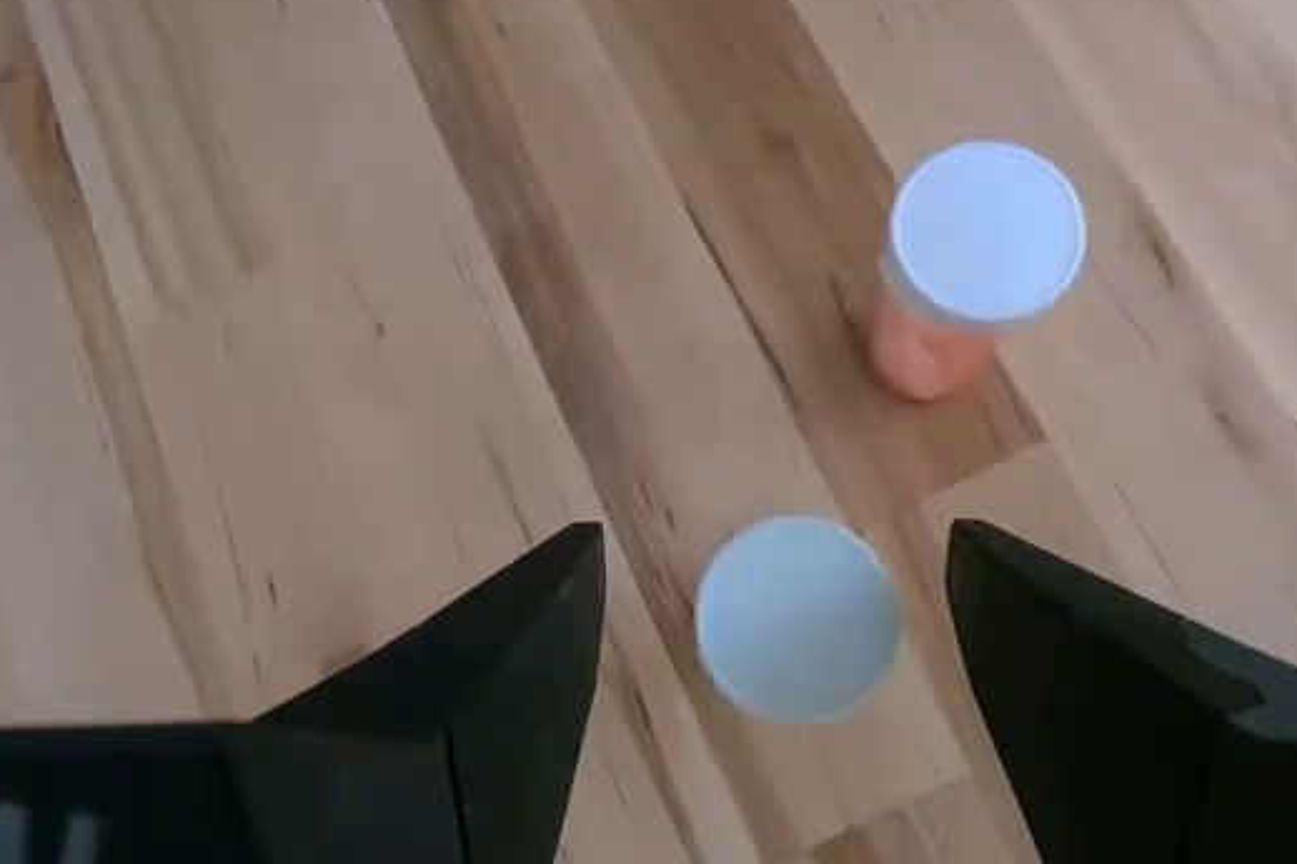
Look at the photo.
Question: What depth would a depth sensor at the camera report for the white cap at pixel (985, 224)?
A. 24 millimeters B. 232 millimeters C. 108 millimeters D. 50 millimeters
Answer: C.

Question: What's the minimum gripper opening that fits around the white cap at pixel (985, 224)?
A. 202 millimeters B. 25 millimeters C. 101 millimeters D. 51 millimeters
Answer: B.

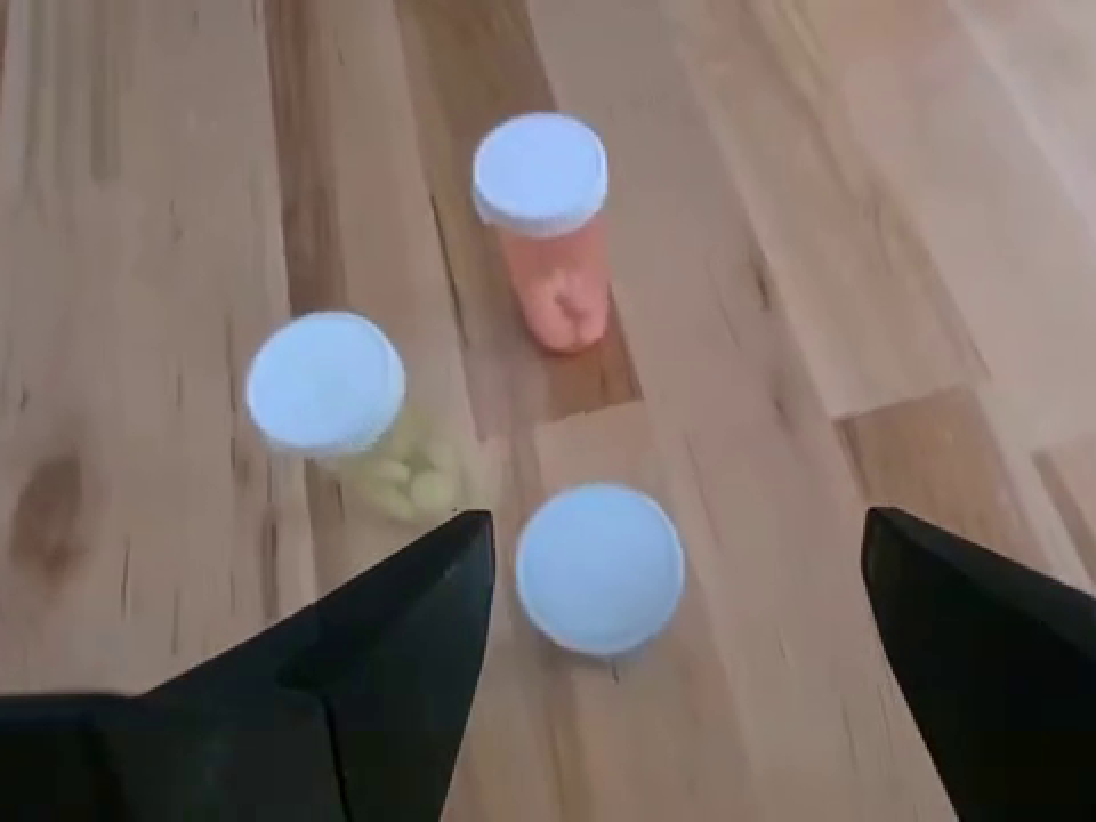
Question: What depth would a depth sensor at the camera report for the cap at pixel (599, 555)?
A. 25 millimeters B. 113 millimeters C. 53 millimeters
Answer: B.

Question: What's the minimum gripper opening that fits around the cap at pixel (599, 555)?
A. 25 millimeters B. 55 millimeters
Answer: A.

